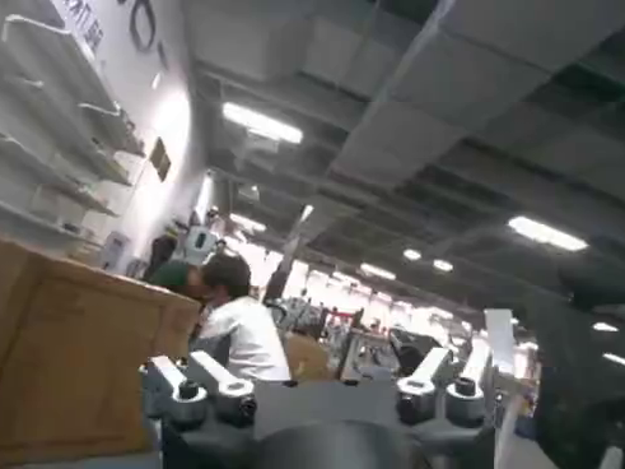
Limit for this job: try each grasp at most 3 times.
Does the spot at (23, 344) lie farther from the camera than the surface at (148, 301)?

No

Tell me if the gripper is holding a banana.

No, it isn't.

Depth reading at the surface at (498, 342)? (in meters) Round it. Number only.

2.1

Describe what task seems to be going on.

No clear task is visible; the gripper is tilted up toward the ceiling of a workshop-like room with people nearby.

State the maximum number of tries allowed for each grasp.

Each grasp may be tried at most 3 times.

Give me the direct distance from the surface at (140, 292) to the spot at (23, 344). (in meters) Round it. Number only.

0.4

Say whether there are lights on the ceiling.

Yes, several are lit.

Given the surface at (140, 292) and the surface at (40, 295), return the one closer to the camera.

surface at (40, 295)

